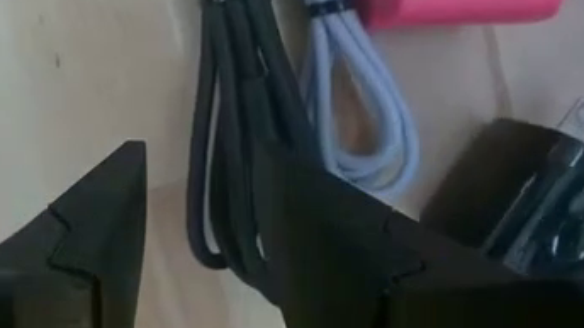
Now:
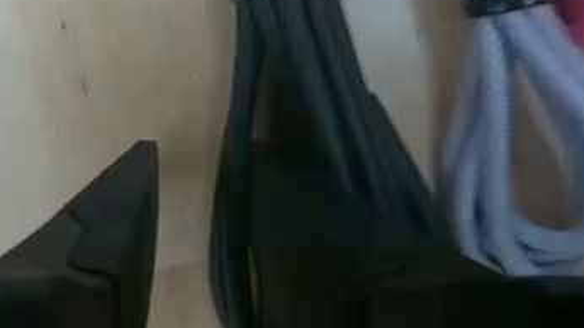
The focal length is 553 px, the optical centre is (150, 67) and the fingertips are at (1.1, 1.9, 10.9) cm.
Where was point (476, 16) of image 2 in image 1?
[312, 16]
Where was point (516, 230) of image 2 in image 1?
[337, 157]
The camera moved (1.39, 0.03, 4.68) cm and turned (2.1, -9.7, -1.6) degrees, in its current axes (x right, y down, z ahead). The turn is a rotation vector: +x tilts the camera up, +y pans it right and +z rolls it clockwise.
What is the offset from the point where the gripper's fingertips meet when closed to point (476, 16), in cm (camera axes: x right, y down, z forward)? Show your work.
In image 1: (312, 16)
Lens distortion: small
With the camera's turn undone = (312, 16) rotated by (-2.1, 9.7, 1.6) degrees = (421, 40)
Shift in x = 421 - 476 = -55 px
Pixels from centre = 421 - 150 = 271 px
Depth = (focal length · move right - pixels from centre · move ahead) / shift = (553 · 1.39 - 271 · 4.68) / (-55) = (768.67 - 1268.28) / (-55) = -499.61 / (-55) = 9.1 cm
Right of the camera = (x - centre x) · depth / focal length = (476 - 150) · 9.1 / 553 = 5.4 cm
Down from the camera = (y - centre y) · depth / focal length = (16 - 67) · 9.1 / 553 = -0.8 cm
From the fingertips = (right, down, depth) - fingertips = (5.4, -0.8, 9.1) - (1.1, 1.9, 10.9) = (4.3, -2.7, -1.8) cm
Between the fingers? no
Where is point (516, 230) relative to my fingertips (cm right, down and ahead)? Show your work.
In image 1: (337, 157)
Lens distortion: small
With the camera's turn undone = (337, 157) rotated by (-2.1, 9.7, 1.6) degrees = (447, 193)
Shift in x = 447 - 516 = -69 px
Pixels from centre = 447 - 150 = 297 px
Depth = (focal length · move right - pixels from centre · move ahead) / shift = (553 · 1.39 - 297 · 4.68) / (-69) = (768.67 - 1389.96) / (-69) = -621.29 / (-69) = 9.0 cm
Right of the camera = (x - centre x) · depth / focal length = (516 - 150) · 9.0 / 553 = 6.0 cm
Down from the camera = (y - centre y) · depth / focal length = (230 - 67) · 9.0 / 553 = 2.7 cm
From the fingertips = (right, down, depth) - fingertips = (6.0, 2.7, 9.0) - (1.1, 1.9, 10.9) = (4.9, 0.8, -1.9) cm
Between the fingers? maybe
